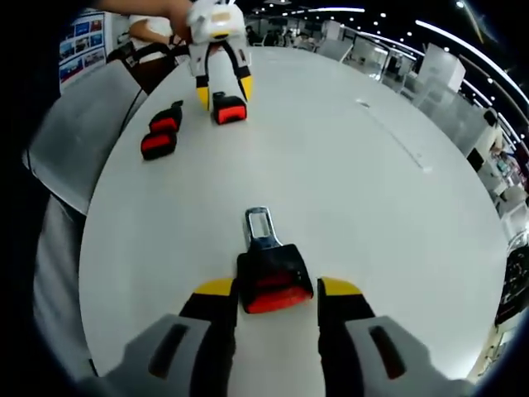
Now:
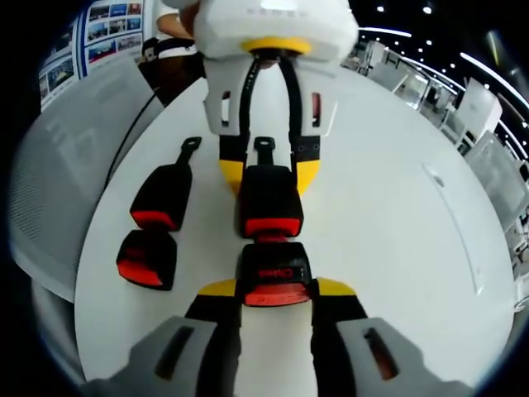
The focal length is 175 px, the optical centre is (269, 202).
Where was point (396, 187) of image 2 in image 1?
[315, 103]
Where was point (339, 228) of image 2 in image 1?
[269, 117]
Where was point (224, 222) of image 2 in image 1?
[203, 124]
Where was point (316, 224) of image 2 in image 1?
[255, 117]
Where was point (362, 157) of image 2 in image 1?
[289, 93]
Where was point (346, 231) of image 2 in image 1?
[274, 118]
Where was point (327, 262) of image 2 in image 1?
[262, 128]
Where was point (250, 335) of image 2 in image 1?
[220, 159]
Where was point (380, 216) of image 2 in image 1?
[299, 113]
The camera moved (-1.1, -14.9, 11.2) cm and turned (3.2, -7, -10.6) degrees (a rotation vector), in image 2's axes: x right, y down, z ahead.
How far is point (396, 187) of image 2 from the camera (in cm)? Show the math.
Same point in image 1: (315, 103)
Lens distortion: too large to triangulate
Depth ≈ 20.9 cm
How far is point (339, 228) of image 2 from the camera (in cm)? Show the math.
Same point in image 1: (269, 117)
Lens distortion: too large to triangulate
Depth ≈ 16.4 cm
